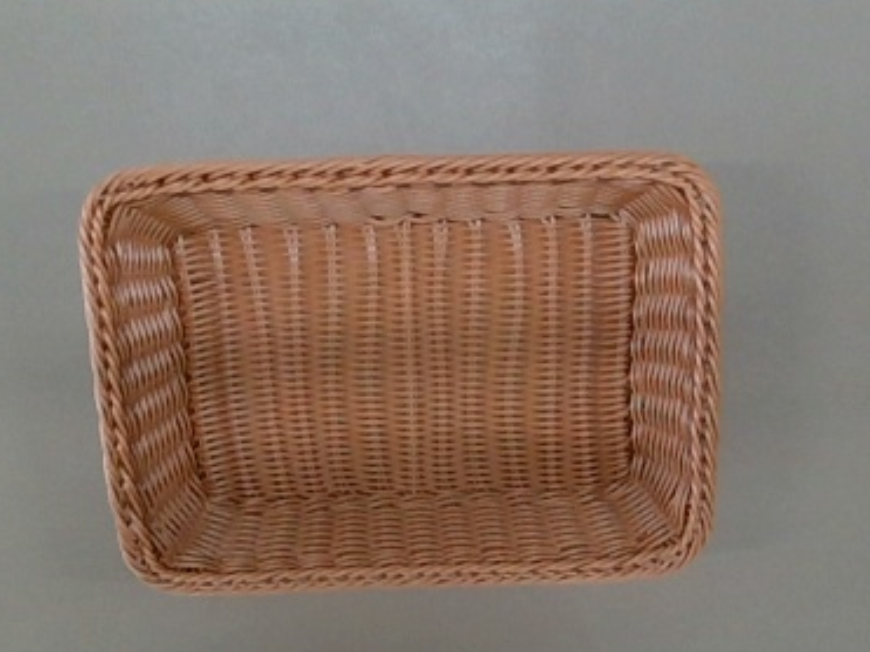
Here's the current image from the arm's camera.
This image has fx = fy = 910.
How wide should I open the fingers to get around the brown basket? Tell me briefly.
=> Somewhere near 0.237 m.
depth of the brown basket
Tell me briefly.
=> About 0.556 m.
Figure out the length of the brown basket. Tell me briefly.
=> Probably 0.338 m.
